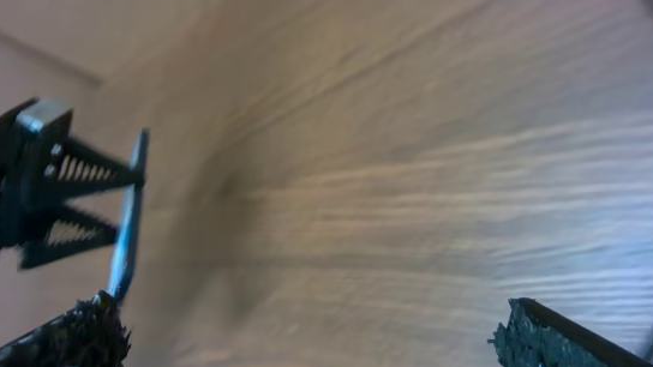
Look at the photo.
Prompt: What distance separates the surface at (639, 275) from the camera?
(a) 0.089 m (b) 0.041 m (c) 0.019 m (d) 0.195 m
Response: d

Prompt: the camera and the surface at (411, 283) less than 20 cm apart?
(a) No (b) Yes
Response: a

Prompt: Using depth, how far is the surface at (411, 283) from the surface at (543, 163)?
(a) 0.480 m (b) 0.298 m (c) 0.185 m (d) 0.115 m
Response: d

